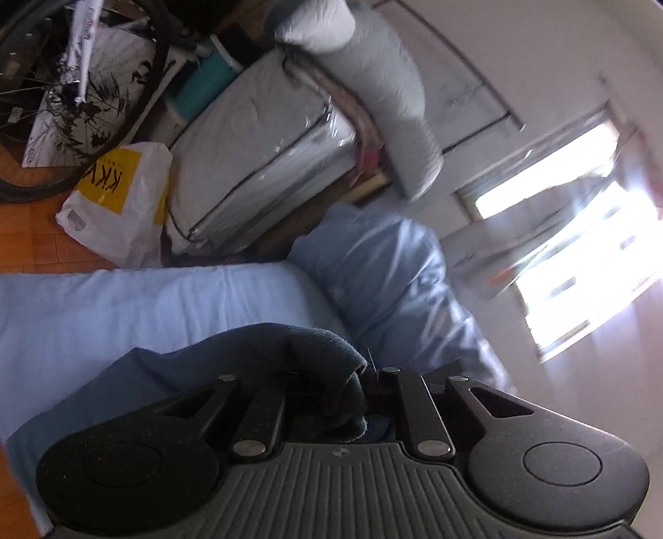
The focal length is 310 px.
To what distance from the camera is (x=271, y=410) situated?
0.075 m

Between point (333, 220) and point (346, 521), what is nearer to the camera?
point (346, 521)

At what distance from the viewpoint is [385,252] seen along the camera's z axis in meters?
0.764

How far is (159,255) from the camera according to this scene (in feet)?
2.632

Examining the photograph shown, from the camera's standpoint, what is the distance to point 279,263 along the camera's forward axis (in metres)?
0.727

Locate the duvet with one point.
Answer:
(390, 265)

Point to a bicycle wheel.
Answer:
[61, 95]

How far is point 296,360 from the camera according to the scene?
4.13 inches

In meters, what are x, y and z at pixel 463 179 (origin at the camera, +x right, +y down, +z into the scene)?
(0.572, -0.397, 1.241)

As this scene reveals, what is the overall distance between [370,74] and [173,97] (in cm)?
62.1

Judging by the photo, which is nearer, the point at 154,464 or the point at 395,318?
the point at 154,464

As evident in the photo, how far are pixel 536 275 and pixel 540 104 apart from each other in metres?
0.820

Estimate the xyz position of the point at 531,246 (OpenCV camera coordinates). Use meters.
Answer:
(0.800, -0.101, 1.070)

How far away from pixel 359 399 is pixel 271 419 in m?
0.035

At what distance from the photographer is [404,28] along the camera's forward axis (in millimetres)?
1137

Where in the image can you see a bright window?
[581,248]

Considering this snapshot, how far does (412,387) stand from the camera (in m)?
0.088

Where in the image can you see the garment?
[289, 353]

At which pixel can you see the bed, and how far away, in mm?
(144, 299), 353 mm

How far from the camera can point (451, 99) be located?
45.53 inches

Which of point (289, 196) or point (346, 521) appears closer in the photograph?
point (346, 521)

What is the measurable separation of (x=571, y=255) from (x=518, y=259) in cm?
35.0

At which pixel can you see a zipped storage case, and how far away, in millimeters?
(257,157), 726 millimeters
